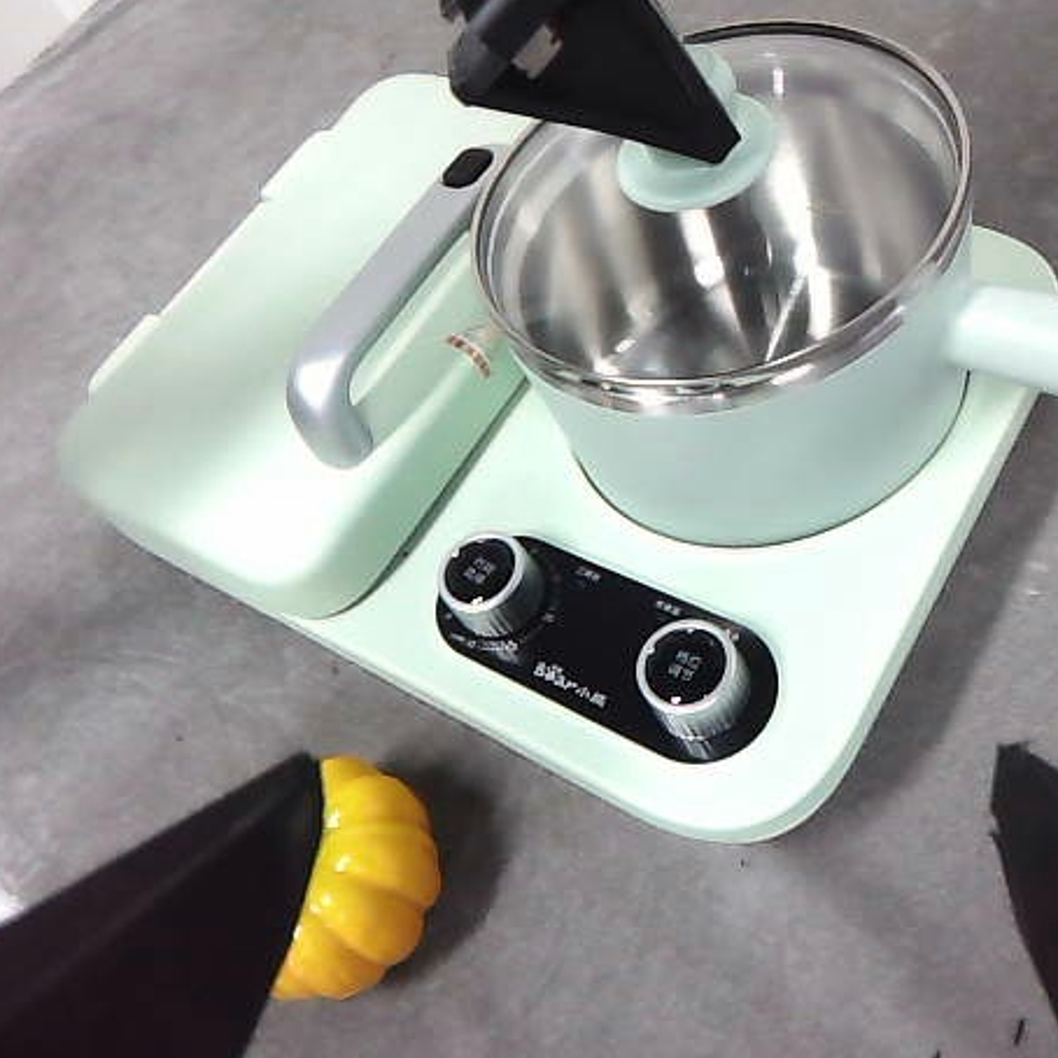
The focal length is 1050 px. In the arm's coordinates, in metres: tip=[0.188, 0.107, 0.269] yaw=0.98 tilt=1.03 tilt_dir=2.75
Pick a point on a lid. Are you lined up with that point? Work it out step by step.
Lid: at (826, 187)
Spot straight below the gripper: below the image
Offset right in the image ~ 0.023 m
Offset up in the image ~ 0.237 m
Image right, in the arm's axes = (cos(yaw), sin(yaw)) = (cos(0.98), sin(0.98)) = (0.557, 0.830)
Image up, in the arm's axes = (-sin(yaw), cos(yaw)) = (-0.830, 0.557)
Move = offset right * image right + offset up * image up = 0.023 * (0.557, 0.830) + 0.237 * (-0.830, 0.557) = (-0.184, 0.151) m
Goal = tip + move = (0.188, 0.107) + (-0.184, 0.151) = (0.004, 0.258) m
Distance to move = sqrt((-0.184)**2 + 0.151**2) = 0.238 m
Lined up (within 0.02 m)? 0.238 >= 0.02, so no
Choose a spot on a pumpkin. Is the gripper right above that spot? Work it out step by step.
Pumpkin: at (357, 875)
Spot straight below the gripper: below the image
Offset right in the image ~ -0.163 m
Offset up in the image ~ 0.064 m
Image right, in the arm's axes = (cos(yaw), sin(yaw)) = (cos(0.98), sin(0.98)) = (0.557, 0.830)
Image up, in the arm's axes = (-sin(yaw), cos(yaw)) = (-0.830, 0.557)
Move = offset right * image right + offset up * image up = -0.163 * (0.557, 0.830) + 0.064 * (-0.830, 0.557) = (-0.144, -0.100) m
Goal = tip + move = (0.188, 0.107) + (-0.144, -0.100) = (0.044, 0.007) m
Distance to move = sqrt((-0.144)**2 + (-0.100)**2) = 0.175 m
Lined up (within 0.02 m)? 0.175 >= 0.02, so no
